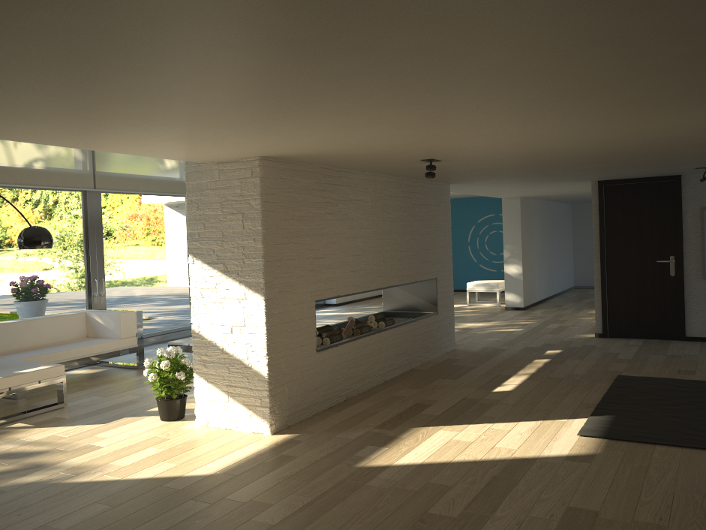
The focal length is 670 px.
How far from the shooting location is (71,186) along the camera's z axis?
26.1ft

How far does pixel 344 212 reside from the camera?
18.5 ft

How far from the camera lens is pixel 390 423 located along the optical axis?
489cm

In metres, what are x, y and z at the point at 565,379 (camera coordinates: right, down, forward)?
(1.93, 1.04, 6.11)

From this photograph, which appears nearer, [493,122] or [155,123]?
[155,123]

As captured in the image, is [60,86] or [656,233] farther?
[656,233]

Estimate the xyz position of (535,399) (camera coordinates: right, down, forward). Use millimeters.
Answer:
(1472, 1087, 5422)

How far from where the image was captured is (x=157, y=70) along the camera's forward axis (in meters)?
2.24

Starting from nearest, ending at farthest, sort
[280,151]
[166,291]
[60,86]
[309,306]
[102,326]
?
1. [60,86]
2. [280,151]
3. [309,306]
4. [102,326]
5. [166,291]

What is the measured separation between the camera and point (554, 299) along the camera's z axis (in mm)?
13258

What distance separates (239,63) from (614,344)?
22.3ft

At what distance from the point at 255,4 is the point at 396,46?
57 centimetres

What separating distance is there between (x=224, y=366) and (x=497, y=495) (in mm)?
2213

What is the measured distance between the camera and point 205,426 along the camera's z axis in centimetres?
496

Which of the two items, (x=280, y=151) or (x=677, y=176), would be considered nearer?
(x=280, y=151)

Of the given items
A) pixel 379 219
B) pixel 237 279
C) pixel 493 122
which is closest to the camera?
pixel 493 122

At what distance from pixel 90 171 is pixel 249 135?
5269mm

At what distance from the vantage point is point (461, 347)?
26.2ft

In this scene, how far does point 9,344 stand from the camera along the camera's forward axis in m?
6.55

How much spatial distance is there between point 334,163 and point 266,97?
2490 millimetres

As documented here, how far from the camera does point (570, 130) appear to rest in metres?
4.00

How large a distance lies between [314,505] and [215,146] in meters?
2.15

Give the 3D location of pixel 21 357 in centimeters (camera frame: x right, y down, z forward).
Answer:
(-307, 86, 613)
